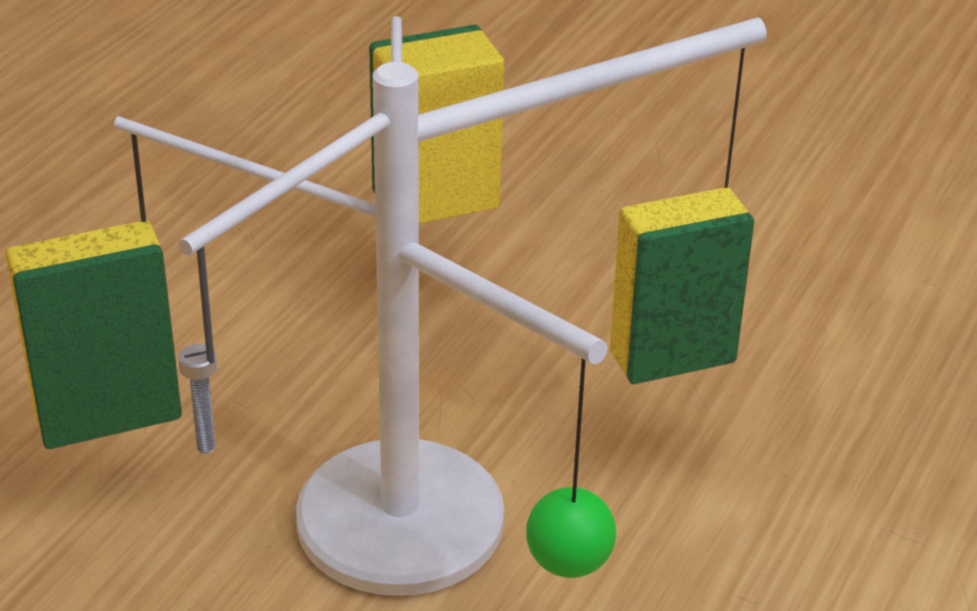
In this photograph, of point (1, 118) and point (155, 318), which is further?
point (1, 118)

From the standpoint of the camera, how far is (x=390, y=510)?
920 millimetres

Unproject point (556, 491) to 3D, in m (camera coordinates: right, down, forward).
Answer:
(0.030, 0.081, 0.798)

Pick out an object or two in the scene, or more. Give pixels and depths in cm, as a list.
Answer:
- ball [571, 532]: 78.2 cm
- sponge [680, 284]: 87.0 cm

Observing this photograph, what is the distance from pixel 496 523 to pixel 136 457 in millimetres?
201

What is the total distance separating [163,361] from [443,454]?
0.532ft

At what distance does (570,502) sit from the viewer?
78.8 centimetres

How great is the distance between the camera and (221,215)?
704 mm

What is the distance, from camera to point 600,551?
2.584 feet

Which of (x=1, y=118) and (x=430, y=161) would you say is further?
(x=1, y=118)

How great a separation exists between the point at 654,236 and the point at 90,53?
0.60 meters

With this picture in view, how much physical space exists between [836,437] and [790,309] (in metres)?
0.11

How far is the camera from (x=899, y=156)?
1.22 metres

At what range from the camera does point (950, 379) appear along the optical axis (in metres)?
1.04

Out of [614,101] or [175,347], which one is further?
[614,101]

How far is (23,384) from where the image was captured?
101.8 centimetres

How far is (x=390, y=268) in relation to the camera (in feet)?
2.71

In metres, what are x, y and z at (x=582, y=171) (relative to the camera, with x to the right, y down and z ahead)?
(0.062, -0.088, 1.200)
